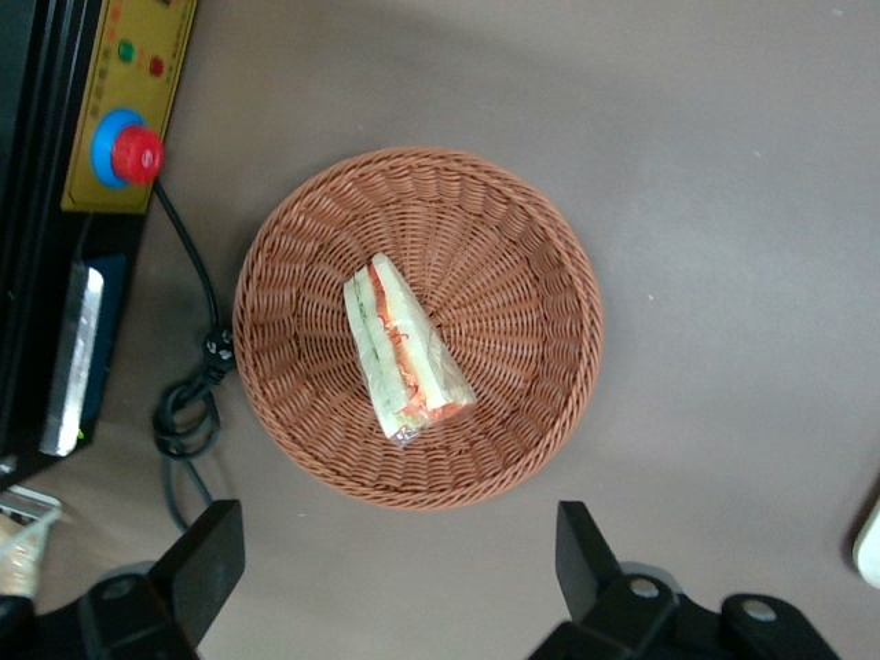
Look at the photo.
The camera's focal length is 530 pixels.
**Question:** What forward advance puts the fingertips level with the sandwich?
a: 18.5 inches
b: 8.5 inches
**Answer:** b

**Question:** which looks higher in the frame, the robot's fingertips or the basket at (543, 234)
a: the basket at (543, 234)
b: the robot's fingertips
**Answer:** a

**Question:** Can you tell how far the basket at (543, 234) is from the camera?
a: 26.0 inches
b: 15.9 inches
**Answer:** b

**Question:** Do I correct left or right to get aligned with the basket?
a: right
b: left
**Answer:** a

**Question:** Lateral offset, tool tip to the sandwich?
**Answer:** Left 0.6 inches

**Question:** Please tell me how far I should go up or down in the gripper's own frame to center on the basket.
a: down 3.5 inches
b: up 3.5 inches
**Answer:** b

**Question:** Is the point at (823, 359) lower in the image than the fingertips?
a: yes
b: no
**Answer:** b

